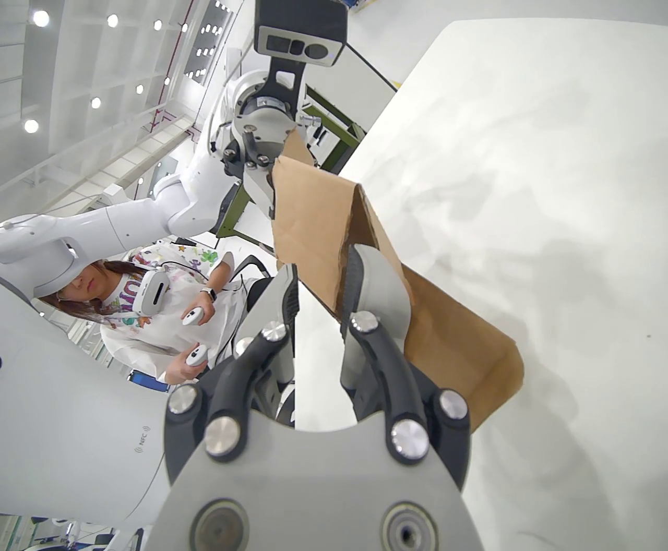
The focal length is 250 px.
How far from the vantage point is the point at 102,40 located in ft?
11.16

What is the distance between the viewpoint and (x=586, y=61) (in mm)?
204

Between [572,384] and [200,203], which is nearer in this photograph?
[572,384]

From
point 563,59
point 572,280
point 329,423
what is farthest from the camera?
point 329,423

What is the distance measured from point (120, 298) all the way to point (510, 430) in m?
0.99

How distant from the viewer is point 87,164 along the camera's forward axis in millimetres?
4265

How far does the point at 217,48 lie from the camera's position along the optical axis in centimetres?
460.7

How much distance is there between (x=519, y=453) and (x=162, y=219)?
0.57 m

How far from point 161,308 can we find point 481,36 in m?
1.02

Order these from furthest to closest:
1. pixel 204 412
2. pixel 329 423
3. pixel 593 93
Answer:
pixel 329 423, pixel 593 93, pixel 204 412

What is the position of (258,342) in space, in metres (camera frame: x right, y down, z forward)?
(-0.023, 0.027, 0.079)

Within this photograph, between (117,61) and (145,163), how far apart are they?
1726 millimetres

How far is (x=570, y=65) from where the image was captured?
21.7 cm

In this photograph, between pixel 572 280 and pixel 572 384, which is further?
pixel 572 280

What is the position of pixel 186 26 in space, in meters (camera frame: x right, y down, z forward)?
(-2.780, -4.428, 4.450)

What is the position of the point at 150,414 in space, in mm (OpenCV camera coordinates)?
(-305, 264, 394)

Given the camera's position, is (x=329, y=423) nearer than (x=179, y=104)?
Yes

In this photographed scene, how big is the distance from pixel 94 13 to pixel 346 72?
475.5 centimetres

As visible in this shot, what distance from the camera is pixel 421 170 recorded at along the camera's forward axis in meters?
0.35

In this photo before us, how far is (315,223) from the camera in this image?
0.15m

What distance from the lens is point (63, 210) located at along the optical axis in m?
3.84

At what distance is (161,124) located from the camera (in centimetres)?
528.5

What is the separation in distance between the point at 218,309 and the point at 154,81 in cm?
641.8
